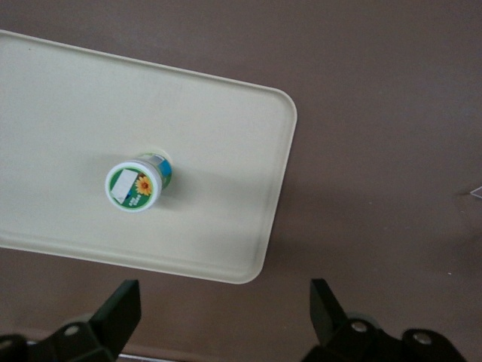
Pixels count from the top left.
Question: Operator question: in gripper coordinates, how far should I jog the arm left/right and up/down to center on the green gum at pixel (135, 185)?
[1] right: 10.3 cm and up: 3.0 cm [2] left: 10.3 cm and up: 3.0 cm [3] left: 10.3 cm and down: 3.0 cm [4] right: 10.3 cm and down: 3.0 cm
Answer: [2] left: 10.3 cm and up: 3.0 cm

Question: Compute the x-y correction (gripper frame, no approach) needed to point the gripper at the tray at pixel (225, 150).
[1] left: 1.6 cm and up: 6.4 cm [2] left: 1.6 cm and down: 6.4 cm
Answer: [1] left: 1.6 cm and up: 6.4 cm

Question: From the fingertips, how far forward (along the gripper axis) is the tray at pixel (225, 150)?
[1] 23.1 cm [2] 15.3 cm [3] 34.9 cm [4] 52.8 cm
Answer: [1] 23.1 cm

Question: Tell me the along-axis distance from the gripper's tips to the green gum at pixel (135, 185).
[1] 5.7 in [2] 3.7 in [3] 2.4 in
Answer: [1] 5.7 in

